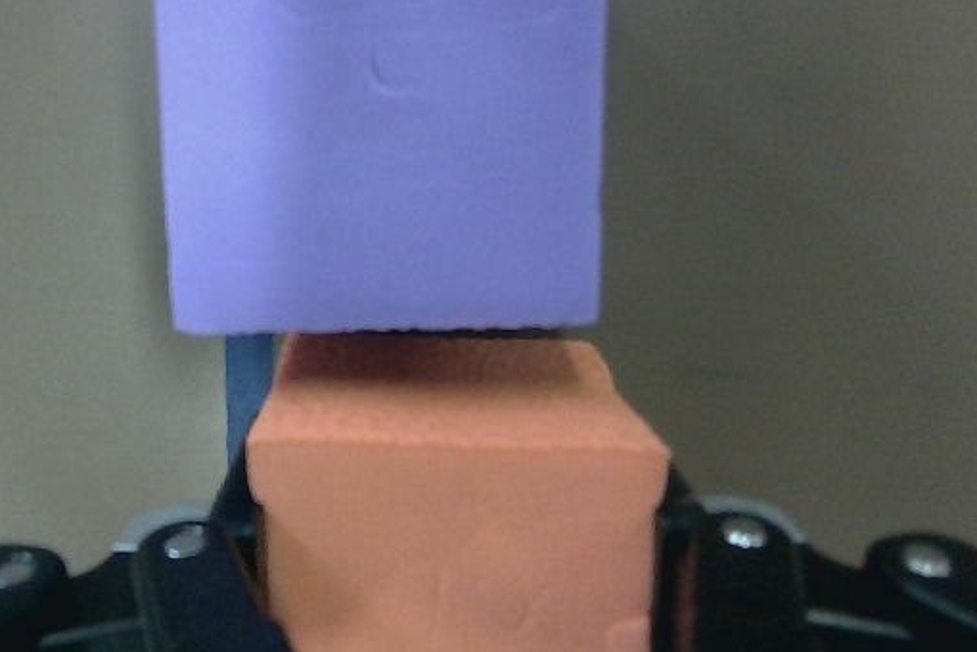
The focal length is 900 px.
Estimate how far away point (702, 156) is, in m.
0.18
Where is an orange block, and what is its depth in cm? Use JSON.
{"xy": [460, 489], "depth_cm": 12.1}
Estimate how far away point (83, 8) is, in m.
0.18
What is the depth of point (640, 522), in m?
0.12
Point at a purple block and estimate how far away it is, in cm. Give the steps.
Location: (384, 35)
Opposite edges: (162, 107), (602, 94)
Apparent size = √((602 - 162)² + (107 - 94)²) = 440 px
Real size ≈ 5.8 cm
Depth = focal length × real size / apparent size = 900 × 5.8 / 440 = 11.9 cm
